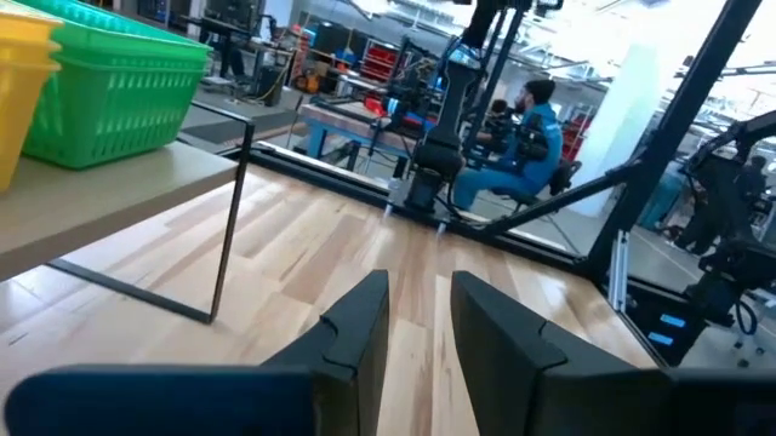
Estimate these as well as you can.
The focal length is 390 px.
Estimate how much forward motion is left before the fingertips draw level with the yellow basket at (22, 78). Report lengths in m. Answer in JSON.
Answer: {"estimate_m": 0.051}
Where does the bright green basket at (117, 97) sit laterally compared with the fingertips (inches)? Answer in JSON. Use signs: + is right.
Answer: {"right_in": -5.7}
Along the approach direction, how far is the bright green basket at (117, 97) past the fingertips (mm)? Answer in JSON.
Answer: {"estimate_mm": 104}
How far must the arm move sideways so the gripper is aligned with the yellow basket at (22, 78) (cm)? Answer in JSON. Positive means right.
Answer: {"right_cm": -14.2}
